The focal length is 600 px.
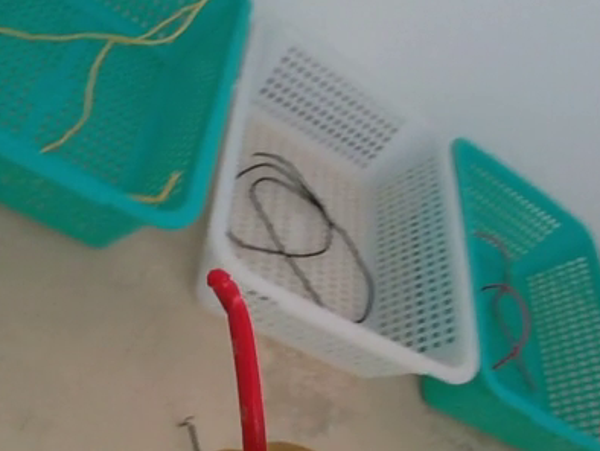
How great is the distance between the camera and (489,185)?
0.778 m

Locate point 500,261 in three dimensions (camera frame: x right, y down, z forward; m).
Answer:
(0.275, 0.051, 0.845)

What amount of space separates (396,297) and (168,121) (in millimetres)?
284

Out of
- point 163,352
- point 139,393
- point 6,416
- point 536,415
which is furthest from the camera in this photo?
point 536,415

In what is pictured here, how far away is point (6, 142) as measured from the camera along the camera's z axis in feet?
1.126

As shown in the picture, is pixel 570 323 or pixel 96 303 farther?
pixel 570 323

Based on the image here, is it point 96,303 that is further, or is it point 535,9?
point 535,9

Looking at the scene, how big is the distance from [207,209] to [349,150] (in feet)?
0.767

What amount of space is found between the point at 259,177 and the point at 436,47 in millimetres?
293

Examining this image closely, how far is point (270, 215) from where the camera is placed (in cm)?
60.6

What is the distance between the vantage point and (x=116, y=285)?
0.462m

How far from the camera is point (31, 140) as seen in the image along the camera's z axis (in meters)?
0.478

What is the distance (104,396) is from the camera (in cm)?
40.7

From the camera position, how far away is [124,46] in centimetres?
60.8

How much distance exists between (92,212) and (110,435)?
0.155m

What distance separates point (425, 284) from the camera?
1.946 feet

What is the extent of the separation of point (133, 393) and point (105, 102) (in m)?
0.277

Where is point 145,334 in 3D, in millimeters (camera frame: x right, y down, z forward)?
(-121, 86, 454)

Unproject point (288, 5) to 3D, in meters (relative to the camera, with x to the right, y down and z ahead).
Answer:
(-0.015, -0.262, 0.724)

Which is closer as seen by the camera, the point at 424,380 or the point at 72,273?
the point at 72,273

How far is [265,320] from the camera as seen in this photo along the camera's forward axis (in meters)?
0.482

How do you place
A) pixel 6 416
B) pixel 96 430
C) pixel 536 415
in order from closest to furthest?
pixel 6 416 < pixel 96 430 < pixel 536 415

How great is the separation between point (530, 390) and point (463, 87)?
386mm
